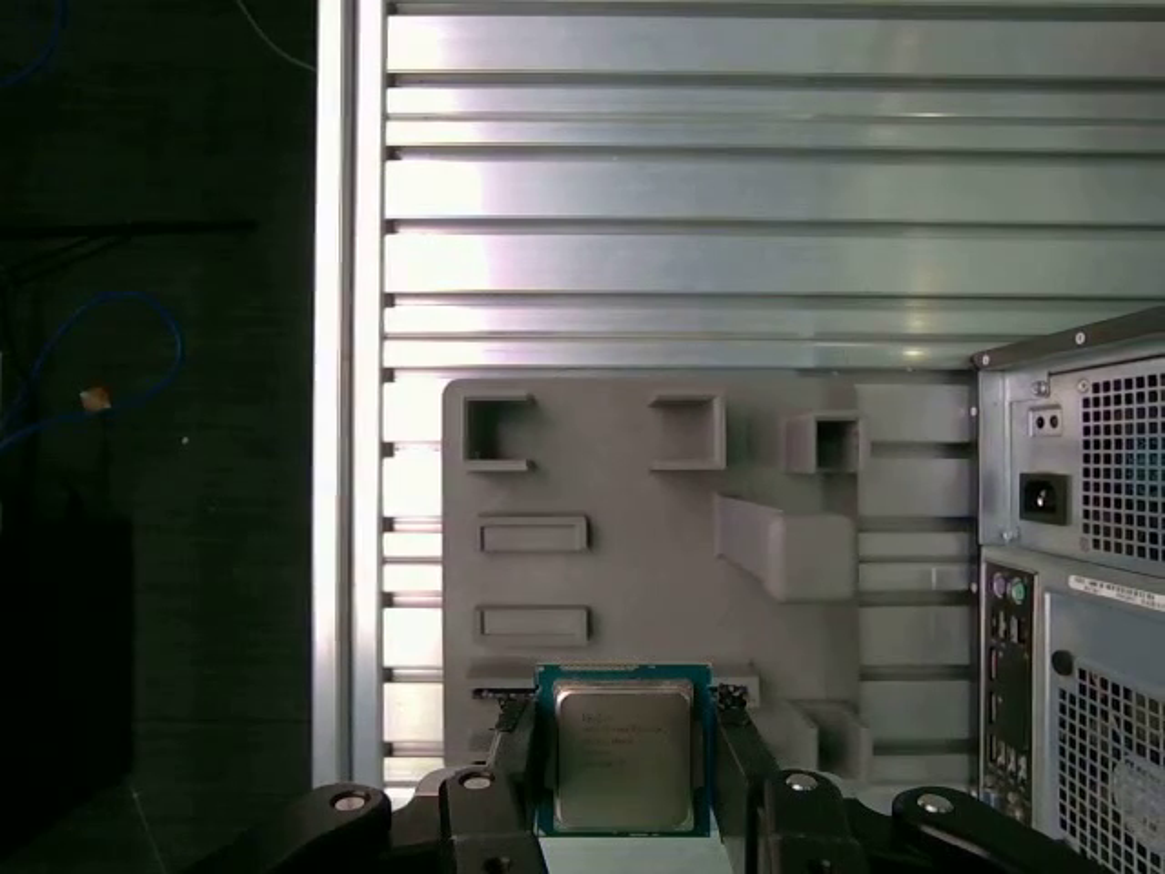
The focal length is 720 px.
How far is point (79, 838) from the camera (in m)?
1.211
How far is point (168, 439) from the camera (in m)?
1.226
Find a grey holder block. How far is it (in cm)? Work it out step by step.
Position in the image: (798, 556)
Opposite edges: (775, 599), (789, 516)
Span in pixels = sqrt((789 - 775)^2 + (599 - 516)^2) = 84 px
Physical span ≈ 2.8 cm
Depth = focal length * physical span / span in pixels = 720 * 2.8 / 84 = 24.0 cm
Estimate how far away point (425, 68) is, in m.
0.388
